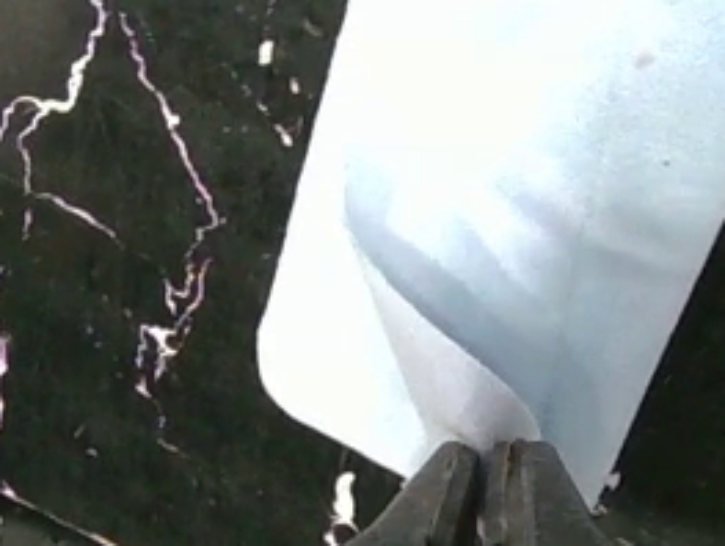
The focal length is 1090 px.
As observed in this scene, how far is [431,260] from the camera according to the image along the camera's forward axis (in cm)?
17.0

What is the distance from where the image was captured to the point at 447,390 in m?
0.175

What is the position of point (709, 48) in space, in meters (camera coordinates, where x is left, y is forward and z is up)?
(-0.046, 0.141, 0.030)

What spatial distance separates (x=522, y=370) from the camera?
0.168 metres

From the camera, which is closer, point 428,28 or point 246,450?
point 428,28

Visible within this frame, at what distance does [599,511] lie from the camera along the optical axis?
174mm

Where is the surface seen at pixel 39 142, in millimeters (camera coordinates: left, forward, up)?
(56, 204, 23)

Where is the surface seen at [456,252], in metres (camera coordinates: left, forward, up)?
(-0.015, 0.167, 0.003)

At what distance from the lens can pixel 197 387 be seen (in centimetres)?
20.7

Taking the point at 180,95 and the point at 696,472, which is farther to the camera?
the point at 180,95

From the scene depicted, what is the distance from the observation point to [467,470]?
140 millimetres

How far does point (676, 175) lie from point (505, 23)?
0.032 metres

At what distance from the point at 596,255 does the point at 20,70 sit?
10.7 cm

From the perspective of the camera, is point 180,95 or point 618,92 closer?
point 618,92

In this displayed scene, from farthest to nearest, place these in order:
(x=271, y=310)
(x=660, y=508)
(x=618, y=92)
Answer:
(x=271, y=310) > (x=660, y=508) > (x=618, y=92)

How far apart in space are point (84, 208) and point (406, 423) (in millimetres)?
70

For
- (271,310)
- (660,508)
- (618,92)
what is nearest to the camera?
(618,92)

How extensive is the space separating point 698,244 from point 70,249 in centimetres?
11.7

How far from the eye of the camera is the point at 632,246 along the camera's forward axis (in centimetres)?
15.4

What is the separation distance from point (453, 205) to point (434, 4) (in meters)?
0.029

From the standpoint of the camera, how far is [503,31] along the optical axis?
0.154 m

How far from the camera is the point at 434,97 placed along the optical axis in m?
0.162

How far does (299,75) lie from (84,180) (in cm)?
5.0
